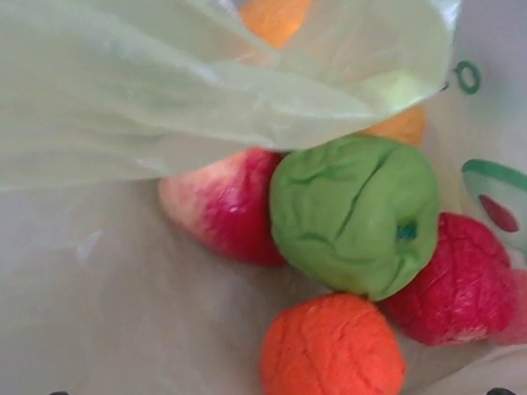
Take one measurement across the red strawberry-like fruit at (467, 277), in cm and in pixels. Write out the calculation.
True size ~ 6.1 cm
Endpoints: (423, 343), (496, 237)
Apparent size = sqrt((496 - 423)**2 + (343 - 237)**2) = 129 px
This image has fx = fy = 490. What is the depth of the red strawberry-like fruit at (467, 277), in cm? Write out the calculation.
Depth = focal length * true size / apparent size = 490 * 6.1 / 129 = 23.2 cm
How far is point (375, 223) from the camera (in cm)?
18.2
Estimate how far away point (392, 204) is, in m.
0.18
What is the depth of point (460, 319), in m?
0.22
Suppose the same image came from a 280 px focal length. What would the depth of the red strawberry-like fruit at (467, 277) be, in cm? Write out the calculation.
Depth = focal length * true size / apparent size = 280 * 6.1 / 129 = 13.2 cm
